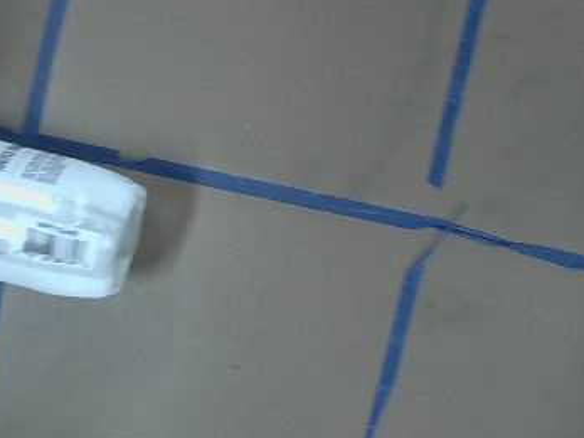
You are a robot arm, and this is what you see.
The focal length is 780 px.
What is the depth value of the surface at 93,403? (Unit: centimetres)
~49.2cm
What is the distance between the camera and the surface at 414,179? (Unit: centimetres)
~47.5cm
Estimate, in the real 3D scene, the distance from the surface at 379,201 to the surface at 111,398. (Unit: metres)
~0.204m
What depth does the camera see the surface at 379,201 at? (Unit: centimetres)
~47.7cm
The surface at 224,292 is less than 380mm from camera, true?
No
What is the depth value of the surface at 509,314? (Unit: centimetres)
~48.5cm
